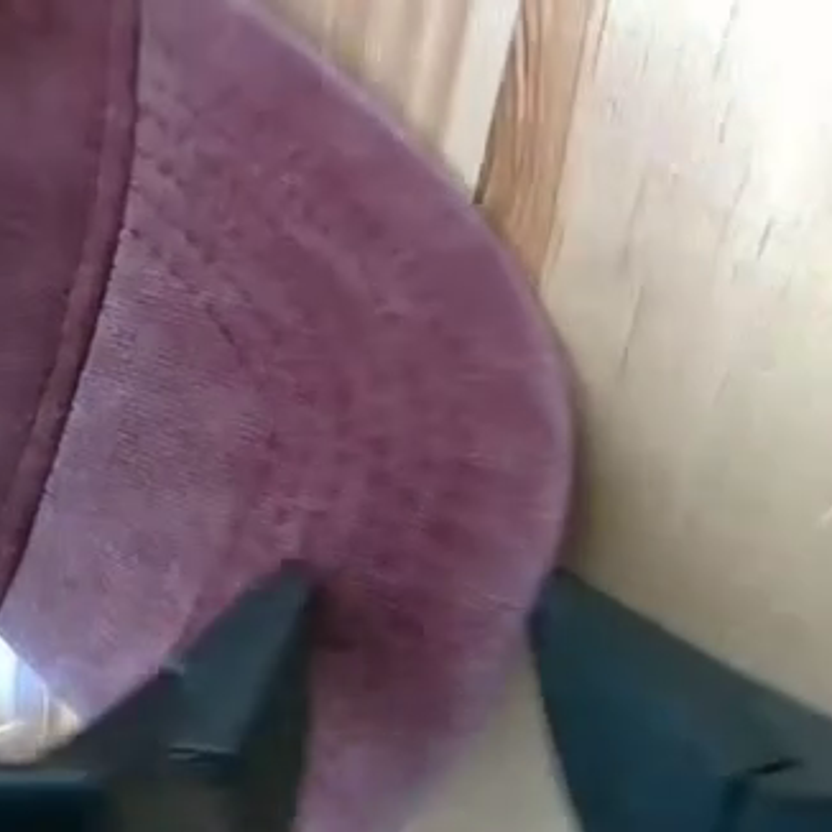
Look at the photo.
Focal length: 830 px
In the plane normal to the approach direction, the tool must move to align with the maroon hat @ (x=195, y=373) by 3.6 centimetres left and 2.6 centimetres up.
Along the gripper's pointing direction, the maroon hat @ (x=195, y=373) lies ahead of the fingertips by 2.4 centimetres.
